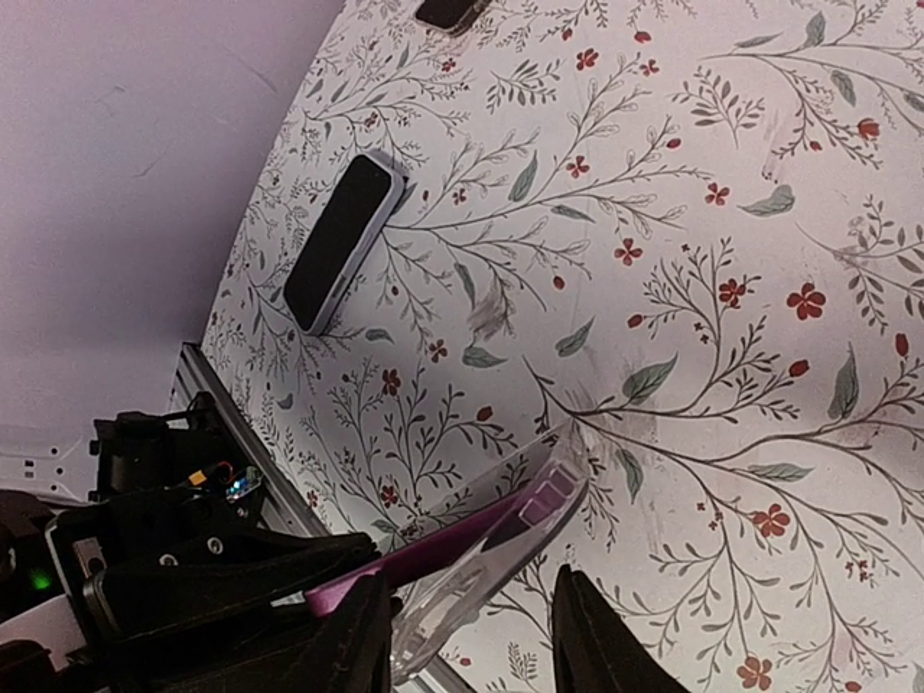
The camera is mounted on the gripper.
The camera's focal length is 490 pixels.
gripper lateral delta to the phone @ (370, 186):
left: 0.07 m
the phone @ (370, 186) offset from the gripper tips along pointing direction:
0.32 m
